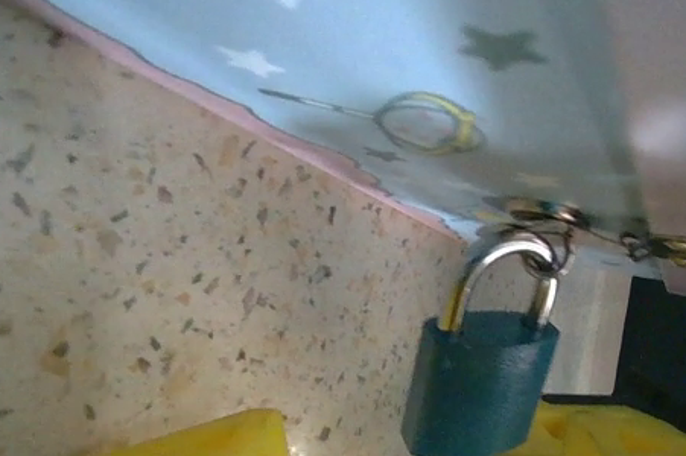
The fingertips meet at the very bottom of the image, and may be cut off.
<question>Is the robot's tool lined up with the padlock at column 481, row 361, allowing 30 mm of error?</question>
<answer>yes</answer>
<question>How far forward, along the gripper's axis, is the padlock at column 481, row 361 from the tips of the jaws? Use mm. Just the number.</question>
<answer>10</answer>
